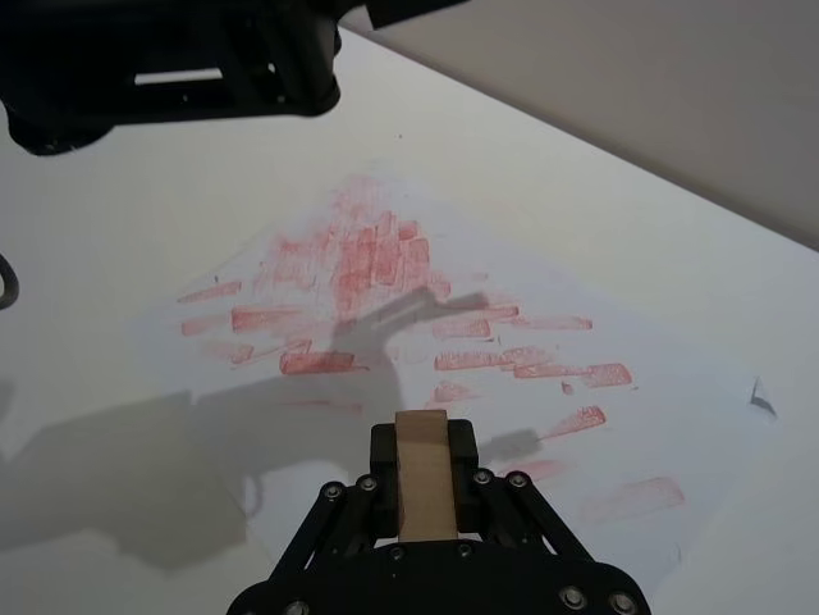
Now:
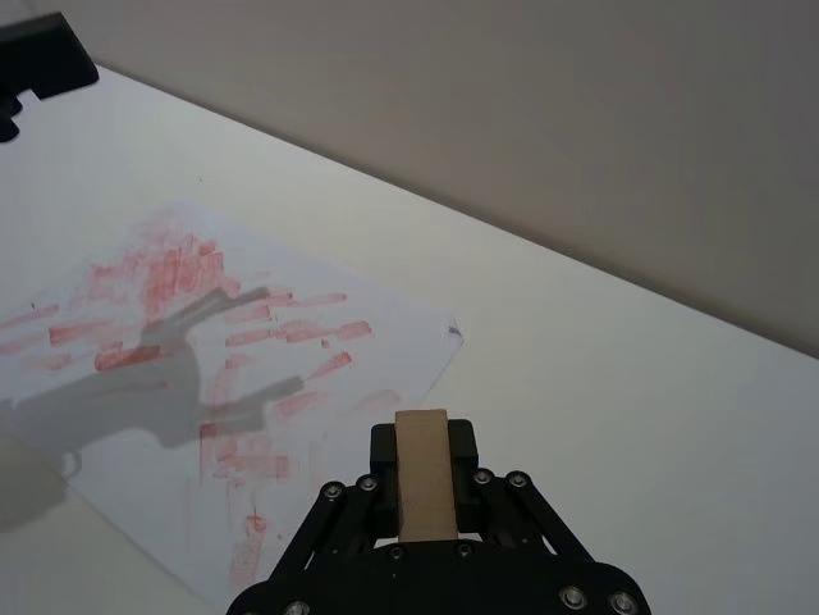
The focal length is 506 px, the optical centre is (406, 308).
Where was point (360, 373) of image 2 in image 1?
[618, 442]
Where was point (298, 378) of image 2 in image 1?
[532, 433]
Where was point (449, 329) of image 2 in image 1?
[753, 400]
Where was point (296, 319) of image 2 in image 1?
[525, 346]
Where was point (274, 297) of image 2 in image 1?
[495, 310]
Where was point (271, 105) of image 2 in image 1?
[492, 54]
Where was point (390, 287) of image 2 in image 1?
[656, 319]
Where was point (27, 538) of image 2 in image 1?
[202, 583]
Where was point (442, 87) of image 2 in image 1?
[795, 35]
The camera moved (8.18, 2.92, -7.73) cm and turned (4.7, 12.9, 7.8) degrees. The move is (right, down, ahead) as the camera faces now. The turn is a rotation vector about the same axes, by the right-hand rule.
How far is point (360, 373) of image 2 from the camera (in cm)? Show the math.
In image 1: (618, 442)
Lens distortion: small
Without the rotation = (618, 442) rotated by (-4.7, -12.9, -7.8) degrees = (515, 455)
Parallax in x = 515 - 360 = 155 px
Pixels from centre = 515 - 406 = 109 px
Depth = (focal length * move right - pixels from centre * move ahead) / parallax = (506 * 8.18 - 109 * (-7.73)) / 155 = (4139.08 - (-842.57)) / 155 = 4981.65 / 155 = 32.1 cm
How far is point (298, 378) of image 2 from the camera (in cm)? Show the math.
In image 1: (532, 433)
Lens distortion: small
Without the rotation = (532, 433) rotated by (-4.7, -12.9, -7.8) degrees = (436, 462)
Parallax in x = 436 - 298 = 138 px
Pixels from centre = 436 - 406 = 30 px
Depth = (focal length * move right - pixels from centre * move ahead) / parallax = (506 * 8.18 - 30 * (-7.73)) / 138 = (4139.08 - (-231.9)) / 138 = 4370.98 / 138 = 31.7 cm
